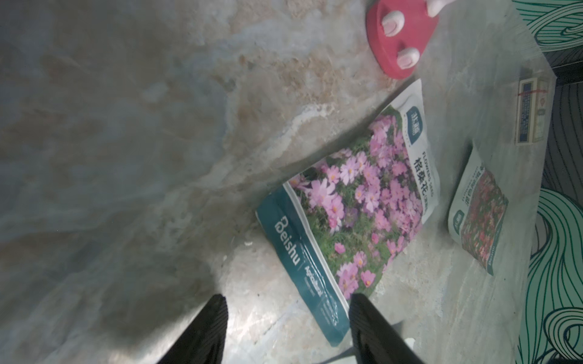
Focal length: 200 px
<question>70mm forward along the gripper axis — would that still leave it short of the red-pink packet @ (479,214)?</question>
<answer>Yes.</answer>
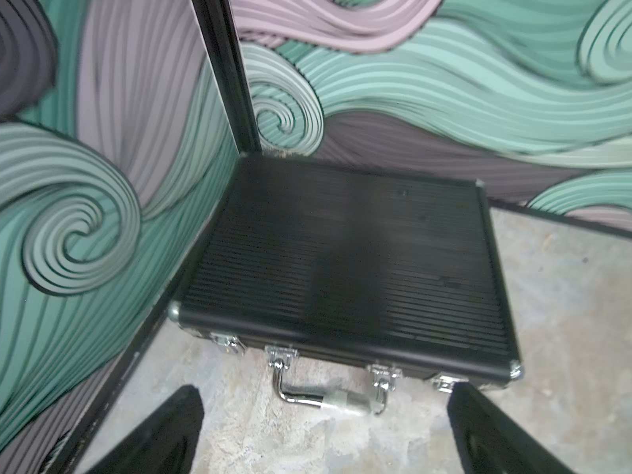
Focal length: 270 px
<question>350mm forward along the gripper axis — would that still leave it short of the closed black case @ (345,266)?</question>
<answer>No.</answer>
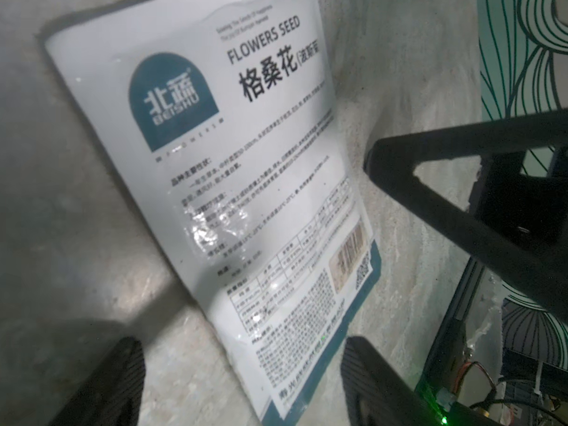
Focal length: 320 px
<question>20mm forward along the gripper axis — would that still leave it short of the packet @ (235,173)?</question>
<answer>Yes.</answer>
